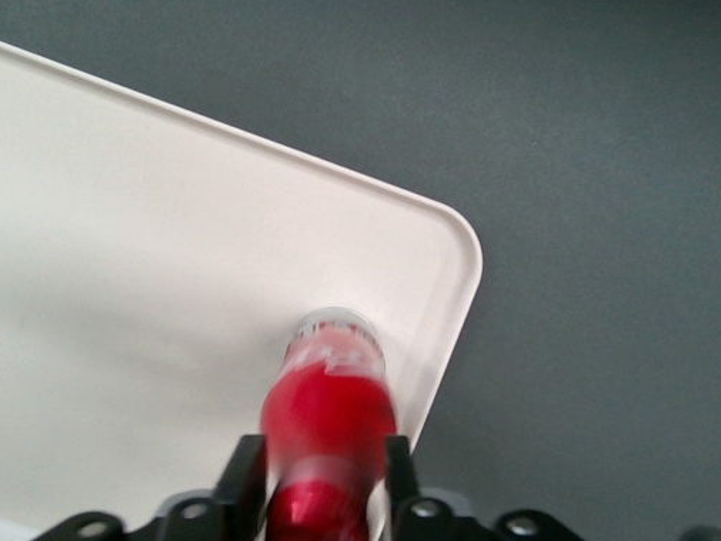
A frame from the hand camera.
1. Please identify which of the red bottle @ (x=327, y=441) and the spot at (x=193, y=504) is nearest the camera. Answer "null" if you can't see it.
The spot at (x=193, y=504)
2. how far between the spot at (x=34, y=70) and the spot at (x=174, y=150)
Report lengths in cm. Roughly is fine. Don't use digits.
Eight centimetres
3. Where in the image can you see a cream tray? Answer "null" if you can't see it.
(x=102, y=249)
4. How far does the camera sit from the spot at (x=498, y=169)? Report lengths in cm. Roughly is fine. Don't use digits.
Thirty centimetres
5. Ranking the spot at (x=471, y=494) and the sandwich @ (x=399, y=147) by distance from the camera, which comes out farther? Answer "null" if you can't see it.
null
